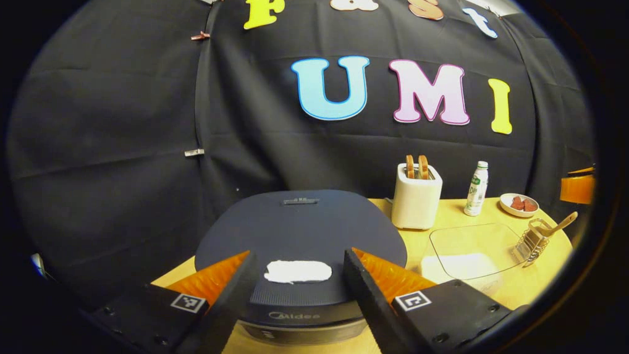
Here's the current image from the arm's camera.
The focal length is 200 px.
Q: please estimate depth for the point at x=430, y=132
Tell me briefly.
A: The depth is 27.4 inches.
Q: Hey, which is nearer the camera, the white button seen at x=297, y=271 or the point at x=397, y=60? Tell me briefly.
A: the white button seen at x=297, y=271
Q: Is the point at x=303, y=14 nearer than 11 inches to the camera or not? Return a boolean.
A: false
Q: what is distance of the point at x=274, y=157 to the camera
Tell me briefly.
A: It's roughly 32.5 inches from the lens.
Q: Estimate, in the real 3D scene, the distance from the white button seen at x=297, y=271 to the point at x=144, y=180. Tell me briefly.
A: About 32.3 inches, straight-line.
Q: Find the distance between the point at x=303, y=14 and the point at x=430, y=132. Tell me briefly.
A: That's roughly 32.8 inches.
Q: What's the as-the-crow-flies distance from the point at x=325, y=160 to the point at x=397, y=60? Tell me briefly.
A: Approximately 23.1 inches.
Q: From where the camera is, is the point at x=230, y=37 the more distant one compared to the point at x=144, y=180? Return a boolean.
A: true
